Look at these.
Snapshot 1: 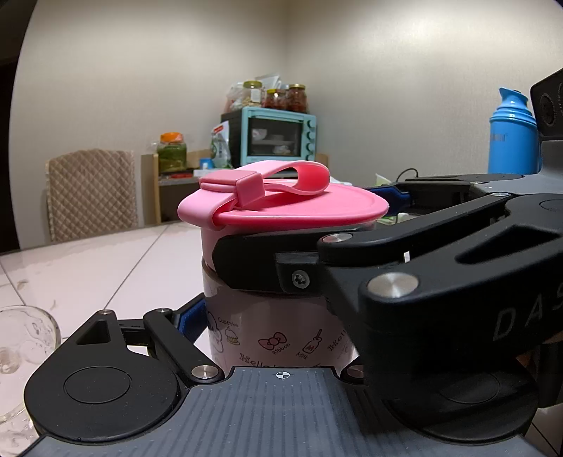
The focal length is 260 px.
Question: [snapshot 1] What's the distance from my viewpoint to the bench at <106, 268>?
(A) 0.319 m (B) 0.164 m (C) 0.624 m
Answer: A

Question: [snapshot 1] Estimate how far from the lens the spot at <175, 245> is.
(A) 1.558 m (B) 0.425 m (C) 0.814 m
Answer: B

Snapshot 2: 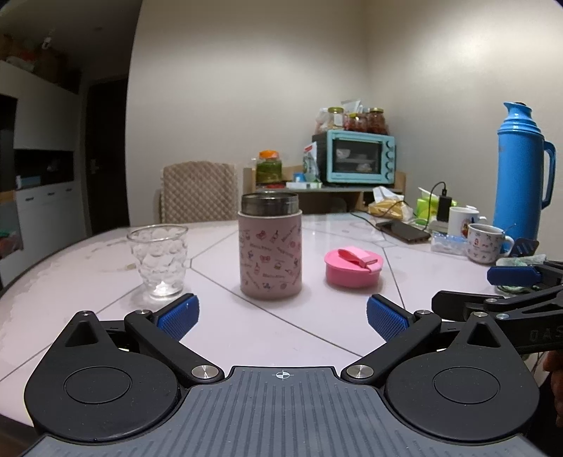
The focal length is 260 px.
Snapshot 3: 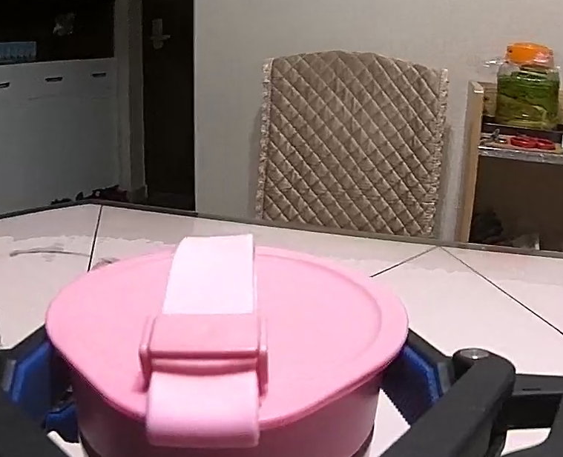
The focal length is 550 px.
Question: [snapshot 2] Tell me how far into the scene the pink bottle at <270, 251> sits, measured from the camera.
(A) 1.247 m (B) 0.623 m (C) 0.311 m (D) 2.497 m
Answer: C

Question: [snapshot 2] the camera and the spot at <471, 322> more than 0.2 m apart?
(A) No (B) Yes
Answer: A

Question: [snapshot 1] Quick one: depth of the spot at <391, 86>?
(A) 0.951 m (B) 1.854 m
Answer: A

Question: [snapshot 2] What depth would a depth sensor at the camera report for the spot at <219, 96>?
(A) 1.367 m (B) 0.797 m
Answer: A

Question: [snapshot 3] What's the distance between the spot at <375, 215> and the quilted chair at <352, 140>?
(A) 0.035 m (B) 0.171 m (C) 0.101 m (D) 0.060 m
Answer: B

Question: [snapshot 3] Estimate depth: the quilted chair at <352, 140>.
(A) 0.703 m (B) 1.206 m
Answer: B

